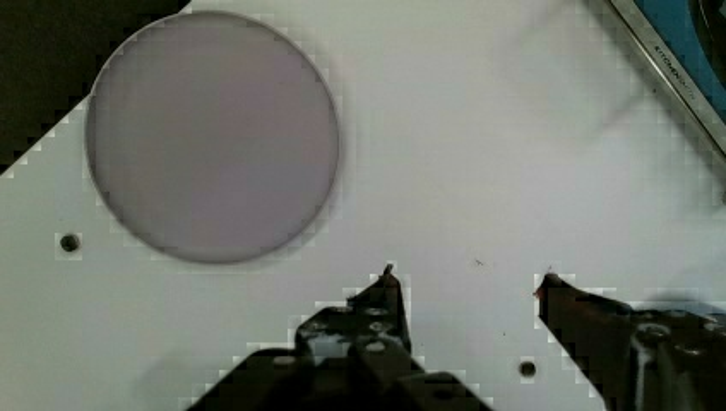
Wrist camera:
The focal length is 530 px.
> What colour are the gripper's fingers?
The gripper's fingers are black.
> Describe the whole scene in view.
A flat, round, pale purple disc lies on a white surface that has a couple of small dark holes. Two black gripper fingers reach in from the bottom edge. A dark area fills the upper left corner, and part of a blue object with a metallic edge shows in the upper right.
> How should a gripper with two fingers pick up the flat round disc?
Grip it gently by its rim.
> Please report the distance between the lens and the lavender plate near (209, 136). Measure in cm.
Around 48.3 centimetres
